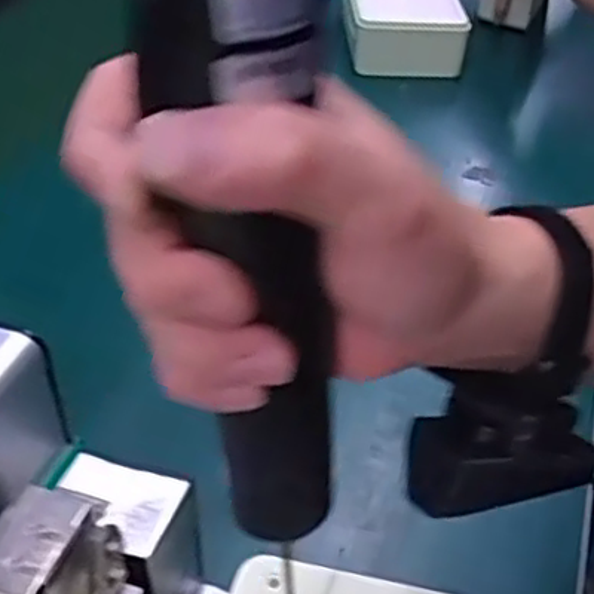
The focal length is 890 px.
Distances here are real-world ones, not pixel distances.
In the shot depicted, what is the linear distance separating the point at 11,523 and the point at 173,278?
0.539ft

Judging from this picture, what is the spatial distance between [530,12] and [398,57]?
0.18 metres

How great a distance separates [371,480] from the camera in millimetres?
479

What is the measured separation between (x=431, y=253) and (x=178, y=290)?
0.06 m

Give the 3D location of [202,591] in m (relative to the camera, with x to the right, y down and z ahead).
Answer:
(-0.043, 0.138, 0.429)

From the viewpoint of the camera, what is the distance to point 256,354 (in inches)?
9.07

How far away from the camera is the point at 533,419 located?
0.28m

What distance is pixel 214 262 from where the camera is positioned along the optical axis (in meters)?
0.22

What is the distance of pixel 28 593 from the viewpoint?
1.070 ft

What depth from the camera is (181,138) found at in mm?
190

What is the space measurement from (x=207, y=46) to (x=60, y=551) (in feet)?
0.71

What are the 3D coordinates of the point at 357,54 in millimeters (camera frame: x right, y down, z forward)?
(56, -221, 810)

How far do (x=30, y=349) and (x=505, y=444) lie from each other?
0.598 feet

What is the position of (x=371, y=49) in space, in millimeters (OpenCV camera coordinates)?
(69, -224, 804)

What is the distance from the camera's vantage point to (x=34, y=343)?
1.167 feet

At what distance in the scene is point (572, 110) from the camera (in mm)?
903

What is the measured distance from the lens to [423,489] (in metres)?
0.29
